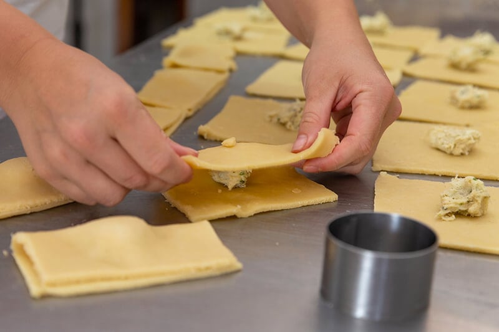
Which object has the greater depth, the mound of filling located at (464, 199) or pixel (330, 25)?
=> pixel (330, 25)
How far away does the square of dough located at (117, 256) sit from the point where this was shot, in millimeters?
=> 618
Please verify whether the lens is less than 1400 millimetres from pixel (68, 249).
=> yes
